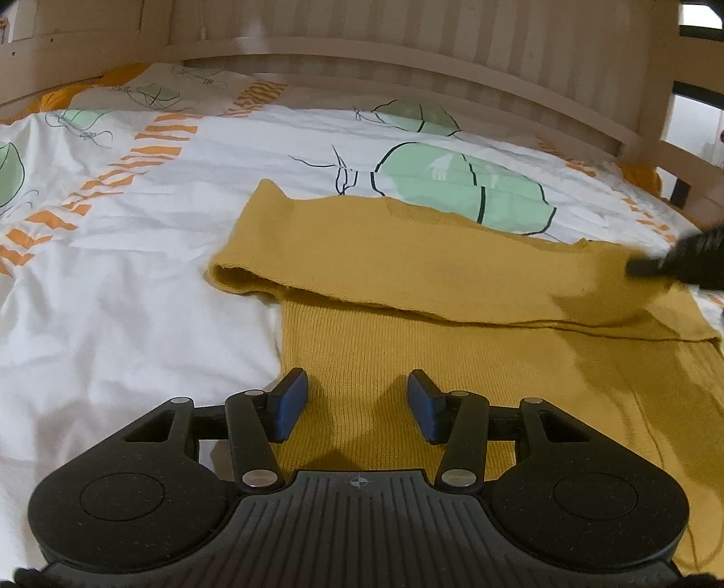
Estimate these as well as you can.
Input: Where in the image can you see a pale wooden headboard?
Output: 362,49
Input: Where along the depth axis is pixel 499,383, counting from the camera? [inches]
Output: approx. 5.8 inches
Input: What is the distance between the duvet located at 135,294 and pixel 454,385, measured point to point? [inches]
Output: approx. 6.7 inches
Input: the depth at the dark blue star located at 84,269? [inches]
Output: I can't see the dark blue star here.
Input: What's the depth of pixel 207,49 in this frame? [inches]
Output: approx. 32.6 inches
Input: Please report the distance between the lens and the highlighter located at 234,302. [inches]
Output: This image doesn't seem to have a highlighter in it.
